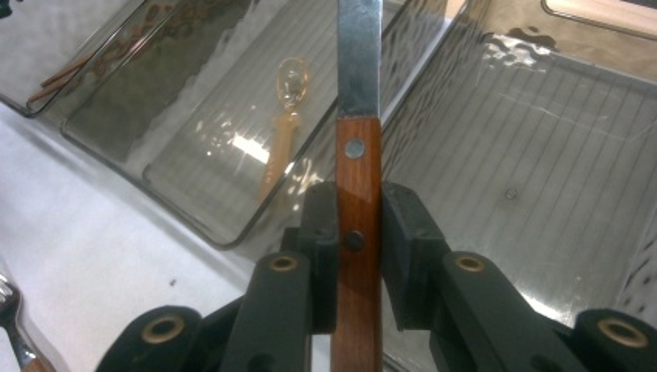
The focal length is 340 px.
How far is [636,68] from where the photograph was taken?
0.239 meters

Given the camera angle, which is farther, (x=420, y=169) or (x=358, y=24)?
(x=420, y=169)

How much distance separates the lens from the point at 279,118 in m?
0.275

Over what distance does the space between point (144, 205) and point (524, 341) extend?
0.934 feet

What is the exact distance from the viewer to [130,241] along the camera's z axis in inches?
10.29

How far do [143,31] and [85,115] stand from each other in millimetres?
76

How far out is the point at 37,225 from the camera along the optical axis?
0.281m

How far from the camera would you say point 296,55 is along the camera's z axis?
30.4 centimetres

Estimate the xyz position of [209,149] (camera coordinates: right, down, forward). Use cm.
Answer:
(-9.8, -3.0, 27.9)

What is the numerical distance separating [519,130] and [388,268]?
8.28 inches

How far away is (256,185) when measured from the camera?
0.260 meters

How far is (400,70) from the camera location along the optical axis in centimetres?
25.0

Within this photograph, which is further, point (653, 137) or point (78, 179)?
point (78, 179)

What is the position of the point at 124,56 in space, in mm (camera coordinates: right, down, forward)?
(-147, -94, 242)

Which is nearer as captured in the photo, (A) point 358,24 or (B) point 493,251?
(A) point 358,24

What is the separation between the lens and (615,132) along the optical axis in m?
0.230

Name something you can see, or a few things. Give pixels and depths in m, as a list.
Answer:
- knife (357,177): 0.084 m
- pale spoon (284,127): 0.270 m

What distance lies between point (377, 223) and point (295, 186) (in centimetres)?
10.3
